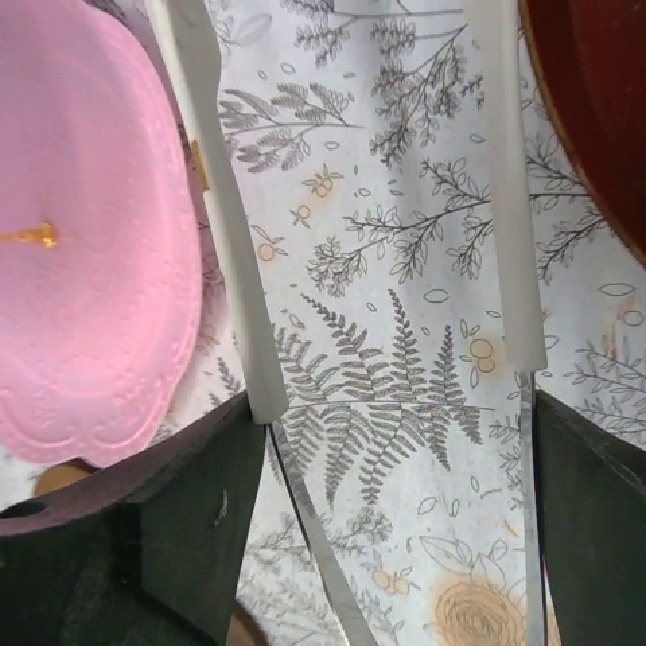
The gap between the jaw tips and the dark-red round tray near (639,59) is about 0.129 meters.
